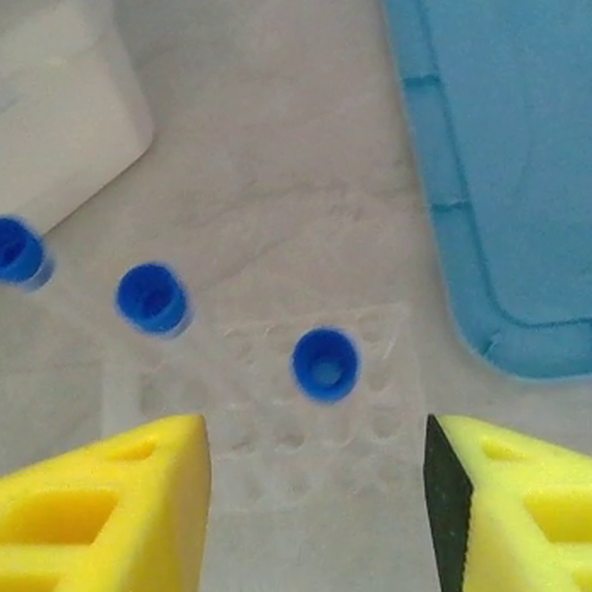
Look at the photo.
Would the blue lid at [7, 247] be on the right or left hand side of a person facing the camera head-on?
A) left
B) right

B) right

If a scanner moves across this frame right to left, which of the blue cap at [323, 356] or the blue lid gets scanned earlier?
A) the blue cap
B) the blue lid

A) the blue cap

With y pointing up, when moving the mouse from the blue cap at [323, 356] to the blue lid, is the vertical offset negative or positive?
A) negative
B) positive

B) positive

